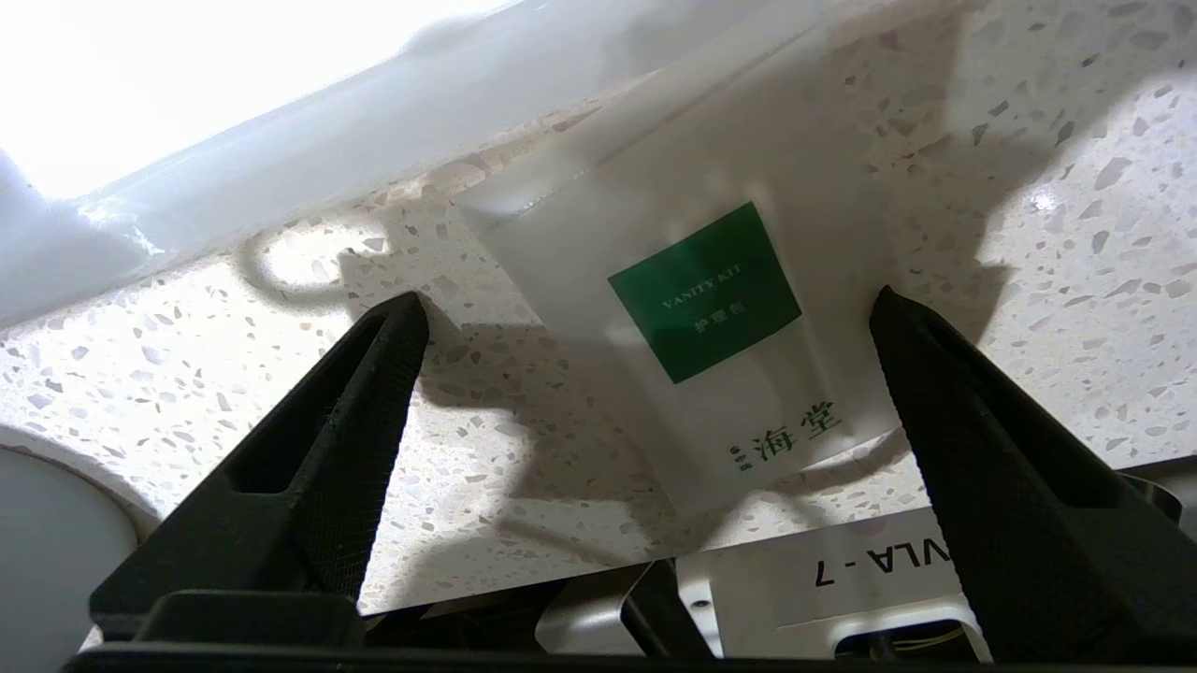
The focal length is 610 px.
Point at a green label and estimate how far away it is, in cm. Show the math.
Position in the image: (704, 293)
Edge pixels: (641, 332), (776, 259)
Apparent size = √((776 − 641)² + (332 − 259)²) = 153 px
True size ≈ 3.0 cm
Depth = focal length × true size ÷ apparent size = 610 × 3.0 ÷ 153 = 12.0 cm
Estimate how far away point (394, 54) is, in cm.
9.9
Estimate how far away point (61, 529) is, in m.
0.152
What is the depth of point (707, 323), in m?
0.125
